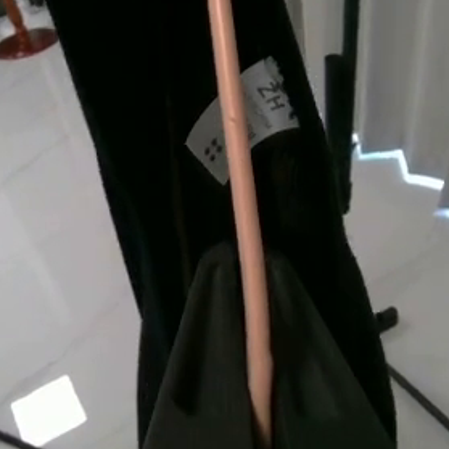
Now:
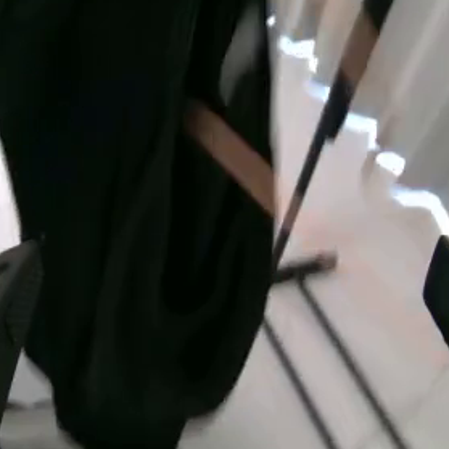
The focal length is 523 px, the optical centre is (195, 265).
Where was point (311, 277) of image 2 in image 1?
[381, 335]
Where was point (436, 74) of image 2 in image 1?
[440, 91]
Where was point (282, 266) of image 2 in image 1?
hidden
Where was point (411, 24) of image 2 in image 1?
[397, 52]
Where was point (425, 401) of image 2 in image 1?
out of view
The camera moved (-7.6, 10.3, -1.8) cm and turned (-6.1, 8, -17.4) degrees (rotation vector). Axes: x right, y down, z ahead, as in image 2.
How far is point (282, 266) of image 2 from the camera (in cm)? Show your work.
In image 1: hidden, so can't triangulate
Depth ≈ 131.2 cm
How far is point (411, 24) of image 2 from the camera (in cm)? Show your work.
In image 1: (397, 52)
Lens distortion: small
Without the rotation = (397, 52) rotated by (6.1, -8, 17.4) degrees = (386, 58)
Shift in y = 58 - 24 = 34 px
Pixels from centre = 58 - 265 = -207 px
Depth = (focal length · move down - pixels from centre · move ahead) / shift = (523 · 10.3 - (-207) · (-1.8)) / 34 = (5386.9 - 372.6) / 34 = 5014.3 / 34 = 147.5 cm
